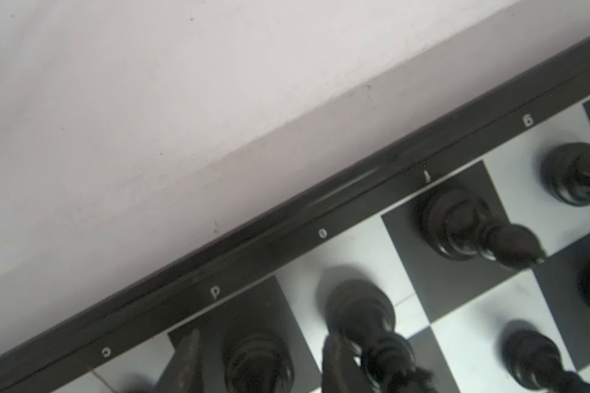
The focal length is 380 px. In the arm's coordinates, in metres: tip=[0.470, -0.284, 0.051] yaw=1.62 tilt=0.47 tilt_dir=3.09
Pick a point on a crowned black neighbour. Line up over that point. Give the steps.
Crowned black neighbour: pixel (364, 311)
Going straight down, the gripper lands at: (257, 329)
Offset right in the picture: about 0.028 m
Offset up in the picture: about 0.007 m
Picture right, in the arm's axes = (cos(yaw), sin(yaw)) = (cos(1.62), sin(1.62)) = (-0.049, 0.999)
Picture up, in the arm's axes = (-sin(yaw), cos(yaw)) = (-0.999, -0.049)
Move = offset right * picture right + offset up * picture up = 0.028 * (-0.049, 0.999) + 0.007 * (-0.999, -0.049) = (-0.008, 0.028) m
Goal = tip + move = (0.470, -0.284) + (-0.008, 0.028) = (0.462, -0.256) m
Length of the move = sqrt((-0.008)^2 + 0.028^2) = 0.029 m
Lined up to begin with (within 0.02 m)? 0.029 >= 0.02, so no
